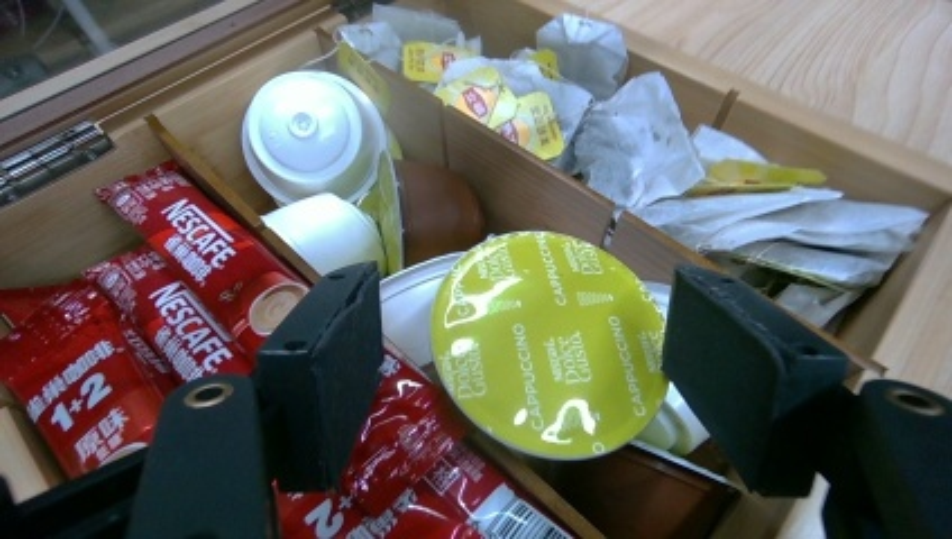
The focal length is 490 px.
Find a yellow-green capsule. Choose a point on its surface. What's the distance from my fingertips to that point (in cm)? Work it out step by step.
Where the fingertips would meet: pixel (517, 302), depth ≈ 11.4 cm
Yellow-green capsule: pixel (548, 342), depth ≈ 10.2 cm
Ahead = object depth − fingertip depth = 10.2 − 11.4 = -1.2 cm
Right of the fingertips ≈ 0.6 cm
Down from the fingertips ≈ 0.8 cm
Total distance = √(ahead² + right² + down²) = √((-1.2)² + 0.6² + 0.8²) = 1.6 cm
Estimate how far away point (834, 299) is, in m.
0.133
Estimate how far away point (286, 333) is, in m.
0.066
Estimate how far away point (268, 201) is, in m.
0.199
